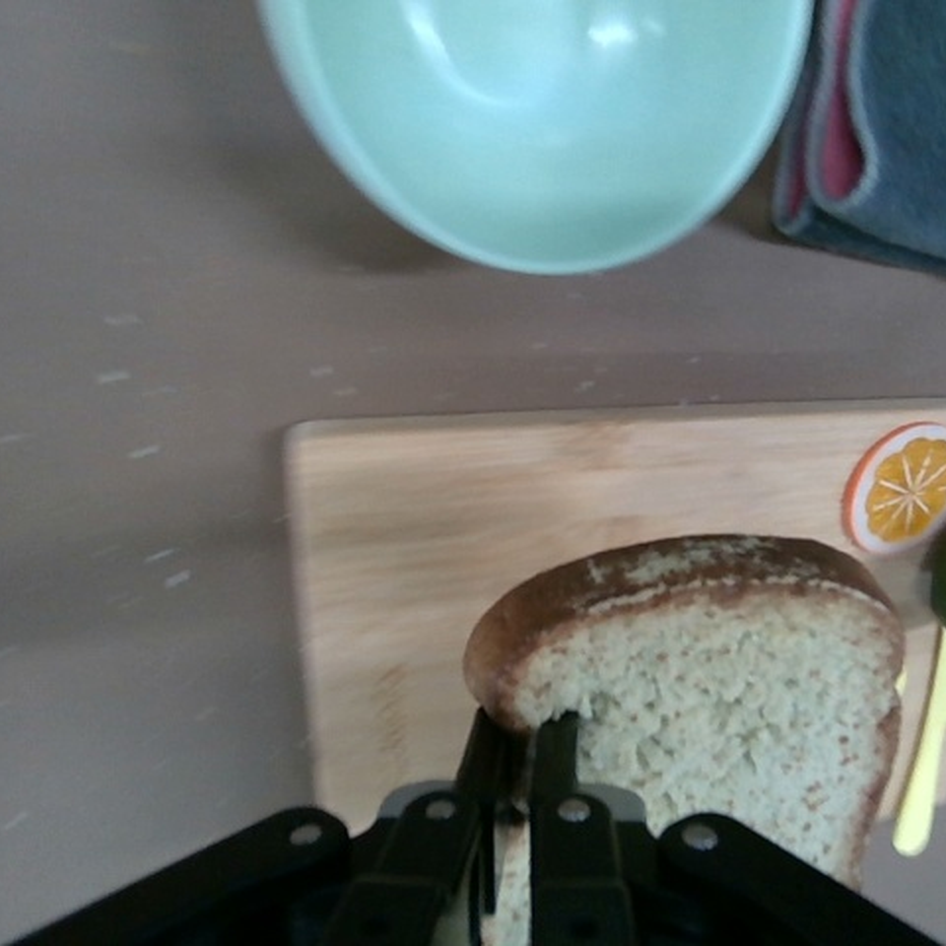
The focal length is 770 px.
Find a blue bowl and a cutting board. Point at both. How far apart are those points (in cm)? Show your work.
Blue bowl: pixel (542, 136), depth: about 20.8 cm
Cutting board: pixel (420, 513), depth: about 24.8 cm
Gap across the image: about 11.3 cm
Depth gap = 24.8 - 20.8 = 4.0 cm
Straight-line distance = sqrt(gap across the image^2 + depth gap^2) = sqrt(11.3^2 + 4.0^2) = 12.0 cm
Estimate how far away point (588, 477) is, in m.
0.26
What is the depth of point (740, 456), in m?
0.28
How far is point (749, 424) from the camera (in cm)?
27.5
